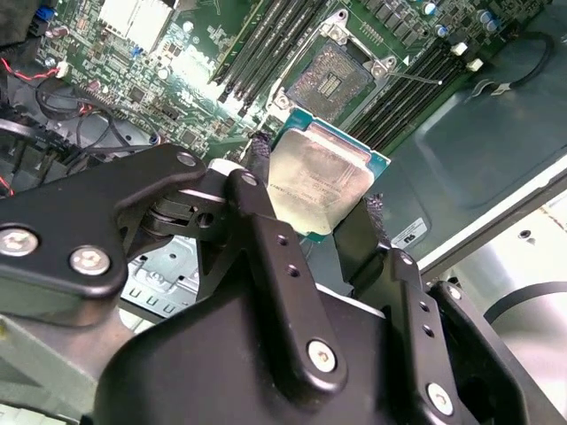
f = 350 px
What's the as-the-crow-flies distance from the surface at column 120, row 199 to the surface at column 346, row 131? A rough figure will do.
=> It comes to 28 centimeters.
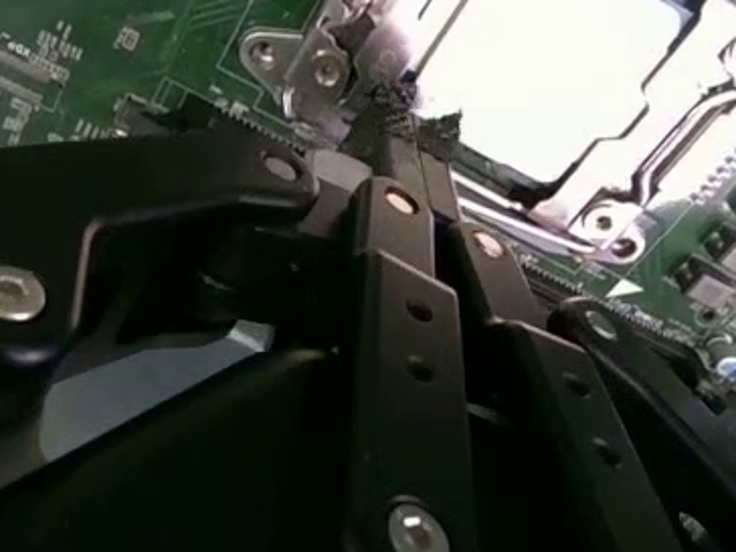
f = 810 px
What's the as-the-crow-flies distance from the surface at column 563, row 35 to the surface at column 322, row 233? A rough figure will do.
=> It comes to 7 centimeters.
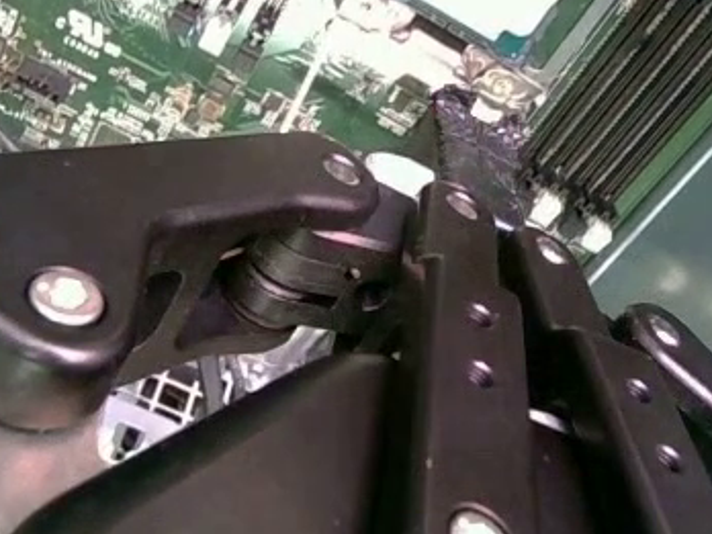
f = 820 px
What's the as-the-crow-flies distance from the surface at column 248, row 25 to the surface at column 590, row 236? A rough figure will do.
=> It comes to 13 centimeters.
